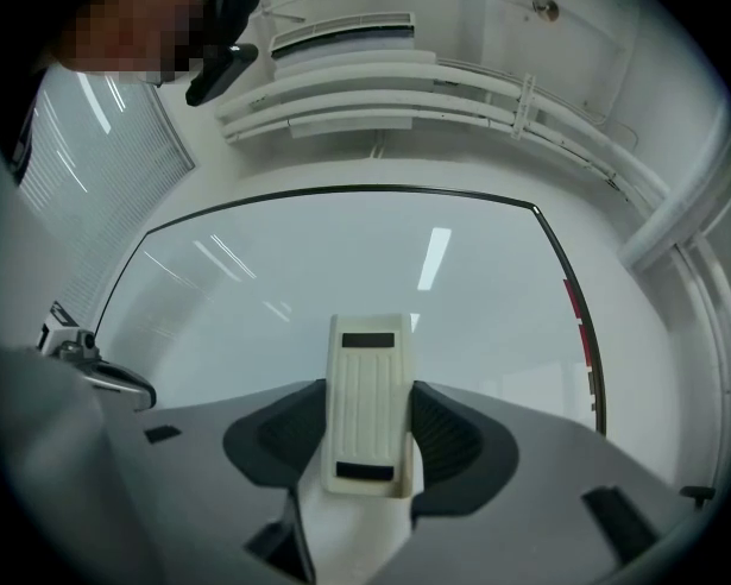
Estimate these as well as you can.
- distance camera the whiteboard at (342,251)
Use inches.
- About 8.9 inches.
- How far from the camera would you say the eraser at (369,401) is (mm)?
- About 89 millimetres.
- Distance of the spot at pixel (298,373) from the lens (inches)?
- About 6.3 inches.
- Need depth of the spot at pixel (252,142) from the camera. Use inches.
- About 45.3 inches.
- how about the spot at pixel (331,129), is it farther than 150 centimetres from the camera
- Nope.
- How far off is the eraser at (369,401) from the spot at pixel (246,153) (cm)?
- About 190.7 centimetres.
